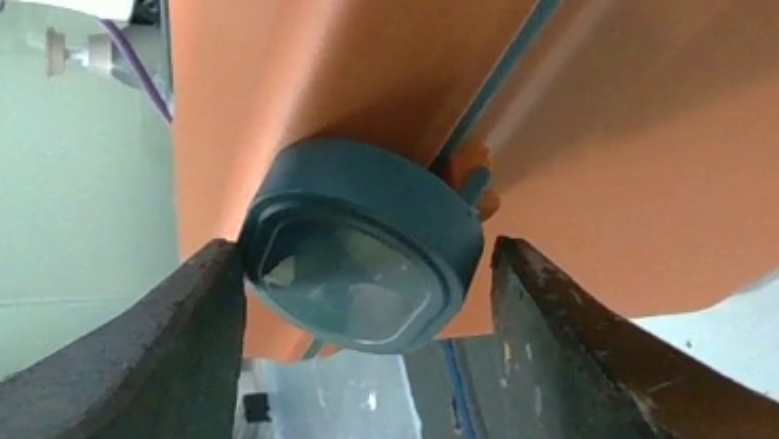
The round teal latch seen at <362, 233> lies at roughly 12.7 centimetres from the camera.
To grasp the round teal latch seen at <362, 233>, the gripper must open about 3.4 centimetres.
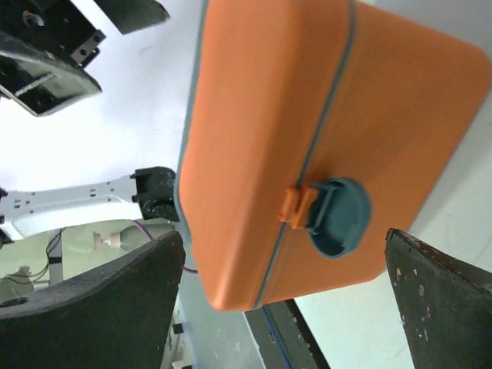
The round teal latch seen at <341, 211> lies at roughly 19.3 centimetres from the camera.
